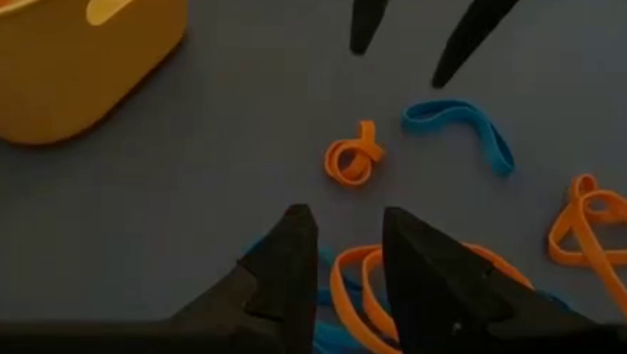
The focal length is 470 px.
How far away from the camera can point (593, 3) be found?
310 mm

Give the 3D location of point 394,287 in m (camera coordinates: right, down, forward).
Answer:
(0.016, 0.022, 0.096)

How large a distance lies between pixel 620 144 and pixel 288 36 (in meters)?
0.19

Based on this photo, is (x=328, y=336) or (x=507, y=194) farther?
(x=507, y=194)

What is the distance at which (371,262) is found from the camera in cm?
17.6

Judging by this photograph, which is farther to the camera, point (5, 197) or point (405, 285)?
point (5, 197)

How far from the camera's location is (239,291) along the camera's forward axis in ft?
0.22

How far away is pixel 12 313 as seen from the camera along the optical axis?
16.6 cm

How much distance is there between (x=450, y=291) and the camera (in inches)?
2.72

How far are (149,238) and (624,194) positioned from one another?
211mm

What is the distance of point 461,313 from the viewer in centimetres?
6.6

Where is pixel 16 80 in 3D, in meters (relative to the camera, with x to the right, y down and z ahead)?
(-0.111, -0.036, 0.169)

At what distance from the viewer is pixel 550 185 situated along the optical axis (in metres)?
0.21

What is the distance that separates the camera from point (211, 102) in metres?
0.23

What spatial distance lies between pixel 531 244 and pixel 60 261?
0.19 meters

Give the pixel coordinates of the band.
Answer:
(352, 158)

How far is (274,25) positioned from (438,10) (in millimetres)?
108

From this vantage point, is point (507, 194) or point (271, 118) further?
point (271, 118)
